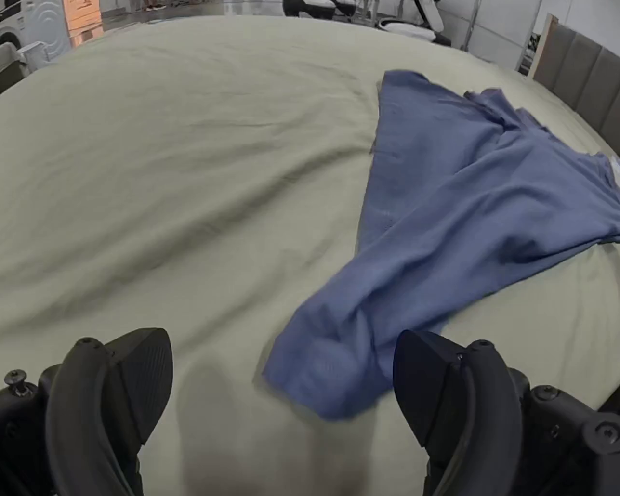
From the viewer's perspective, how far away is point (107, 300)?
129mm

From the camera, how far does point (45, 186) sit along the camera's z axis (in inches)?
6.40

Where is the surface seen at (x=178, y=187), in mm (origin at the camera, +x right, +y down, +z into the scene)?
(-96, -43, 180)

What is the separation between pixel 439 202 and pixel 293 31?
645 millimetres

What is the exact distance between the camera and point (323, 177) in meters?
0.204

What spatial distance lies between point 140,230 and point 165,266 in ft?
0.110

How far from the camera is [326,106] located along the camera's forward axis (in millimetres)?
278

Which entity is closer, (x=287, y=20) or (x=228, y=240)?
(x=228, y=240)

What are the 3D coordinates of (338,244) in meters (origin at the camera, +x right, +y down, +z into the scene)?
(0.018, -0.002, 0.175)

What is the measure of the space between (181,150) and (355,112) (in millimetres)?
190

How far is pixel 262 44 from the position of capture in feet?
1.436

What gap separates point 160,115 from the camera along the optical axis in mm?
238

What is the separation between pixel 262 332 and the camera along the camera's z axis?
0.140 m

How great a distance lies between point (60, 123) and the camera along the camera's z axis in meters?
0.222

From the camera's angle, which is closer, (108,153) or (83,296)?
(83,296)

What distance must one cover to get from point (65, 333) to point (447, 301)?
0.757ft

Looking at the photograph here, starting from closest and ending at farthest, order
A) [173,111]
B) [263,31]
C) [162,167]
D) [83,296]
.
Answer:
[83,296], [162,167], [173,111], [263,31]

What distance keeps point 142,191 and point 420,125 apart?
0.288m

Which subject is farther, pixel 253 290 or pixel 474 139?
pixel 474 139

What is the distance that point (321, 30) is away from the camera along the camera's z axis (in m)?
0.590

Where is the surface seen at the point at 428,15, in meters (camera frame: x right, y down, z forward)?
(1.211, -2.115, 1.790)

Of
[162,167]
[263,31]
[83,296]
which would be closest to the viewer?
[83,296]

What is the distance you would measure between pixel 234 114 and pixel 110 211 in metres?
0.158
